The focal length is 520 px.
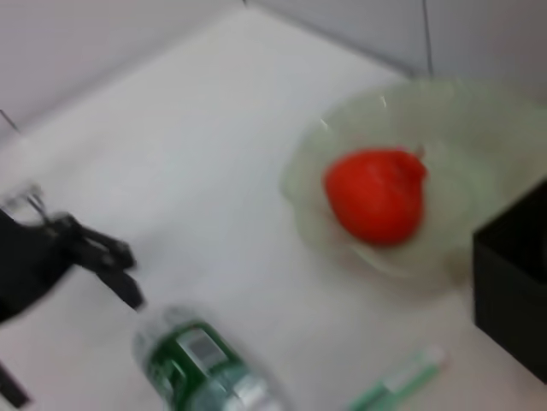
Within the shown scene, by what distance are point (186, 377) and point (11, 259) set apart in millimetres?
136

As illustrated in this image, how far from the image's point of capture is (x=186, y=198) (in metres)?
0.541

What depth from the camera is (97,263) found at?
36.2 cm

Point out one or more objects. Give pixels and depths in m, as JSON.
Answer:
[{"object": "pen holder", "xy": [514, 282], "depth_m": 0.285}, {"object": "bottle", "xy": [200, 365], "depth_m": 0.343}]

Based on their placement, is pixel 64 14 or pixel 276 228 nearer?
pixel 276 228

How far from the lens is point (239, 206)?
0.511 metres

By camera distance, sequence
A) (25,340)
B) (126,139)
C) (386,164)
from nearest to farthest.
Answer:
(386,164) → (25,340) → (126,139)

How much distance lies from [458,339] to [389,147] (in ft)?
0.648

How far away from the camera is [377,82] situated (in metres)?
0.579

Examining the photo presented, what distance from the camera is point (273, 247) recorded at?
0.465 meters

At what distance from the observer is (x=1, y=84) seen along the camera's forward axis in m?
0.720

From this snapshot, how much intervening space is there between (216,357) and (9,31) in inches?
22.42

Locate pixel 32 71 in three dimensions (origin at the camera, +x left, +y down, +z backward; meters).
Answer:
(0.345, -0.189, -0.733)

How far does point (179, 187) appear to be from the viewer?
0.556 metres

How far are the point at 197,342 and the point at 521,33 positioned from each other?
1.154 ft

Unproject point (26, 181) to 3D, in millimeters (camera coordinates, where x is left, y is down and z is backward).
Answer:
(310, -30, -643)

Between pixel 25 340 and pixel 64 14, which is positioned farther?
pixel 64 14

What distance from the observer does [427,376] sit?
1.166 ft
